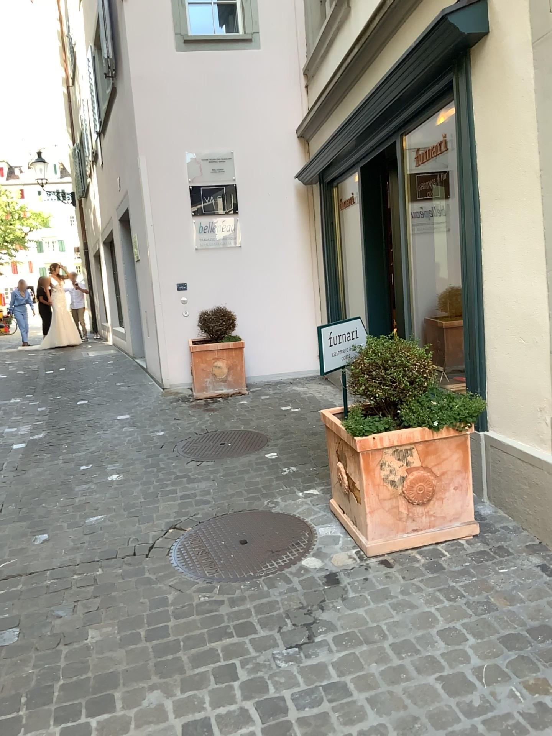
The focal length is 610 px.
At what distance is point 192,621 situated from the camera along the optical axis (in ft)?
7.93

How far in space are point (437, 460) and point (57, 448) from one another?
10.5 ft

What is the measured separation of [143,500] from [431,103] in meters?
2.78

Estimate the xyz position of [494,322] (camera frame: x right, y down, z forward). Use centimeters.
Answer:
(106, -21, 299)

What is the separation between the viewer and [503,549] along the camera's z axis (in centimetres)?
272

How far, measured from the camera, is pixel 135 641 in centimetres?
232

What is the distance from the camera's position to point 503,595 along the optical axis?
93.7 inches

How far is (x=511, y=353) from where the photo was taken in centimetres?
293

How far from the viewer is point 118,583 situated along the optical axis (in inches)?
108

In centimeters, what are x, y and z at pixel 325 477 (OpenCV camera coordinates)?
(29, 68, 376)

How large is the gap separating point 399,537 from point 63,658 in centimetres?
147

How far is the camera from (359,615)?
7.69 feet

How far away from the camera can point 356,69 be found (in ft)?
15.2

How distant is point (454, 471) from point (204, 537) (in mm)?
1280

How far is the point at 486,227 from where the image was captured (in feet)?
9.66

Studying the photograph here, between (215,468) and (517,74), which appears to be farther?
(215,468)

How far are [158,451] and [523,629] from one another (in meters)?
2.94

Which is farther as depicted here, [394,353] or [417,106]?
[417,106]

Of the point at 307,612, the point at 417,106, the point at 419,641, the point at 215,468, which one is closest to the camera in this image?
the point at 419,641

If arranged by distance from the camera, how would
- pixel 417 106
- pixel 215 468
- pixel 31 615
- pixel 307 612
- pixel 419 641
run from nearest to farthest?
pixel 419 641, pixel 307 612, pixel 31 615, pixel 417 106, pixel 215 468

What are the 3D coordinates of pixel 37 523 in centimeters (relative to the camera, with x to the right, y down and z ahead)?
(-135, 88, 345)

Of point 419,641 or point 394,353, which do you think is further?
point 394,353

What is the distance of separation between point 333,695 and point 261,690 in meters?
0.24
